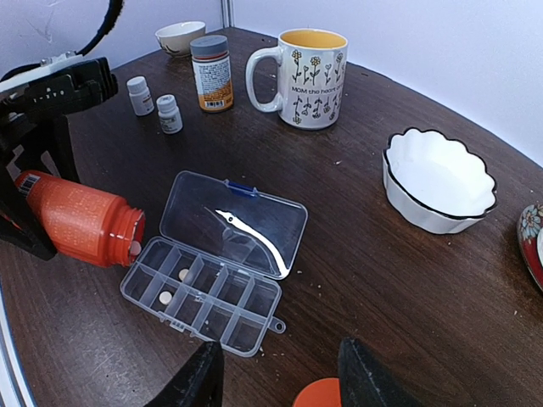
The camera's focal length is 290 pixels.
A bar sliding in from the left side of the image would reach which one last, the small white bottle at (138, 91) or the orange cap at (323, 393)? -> The orange cap.
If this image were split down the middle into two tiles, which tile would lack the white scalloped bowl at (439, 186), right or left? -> Left.
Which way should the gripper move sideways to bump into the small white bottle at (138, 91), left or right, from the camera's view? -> Left.
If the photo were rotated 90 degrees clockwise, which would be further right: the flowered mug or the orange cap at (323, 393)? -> The flowered mug.
